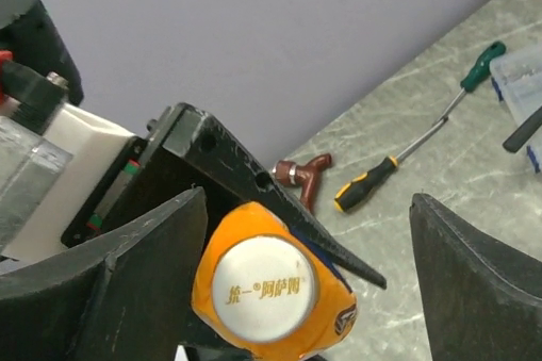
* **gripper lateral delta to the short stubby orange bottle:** Left: 0.4 in.
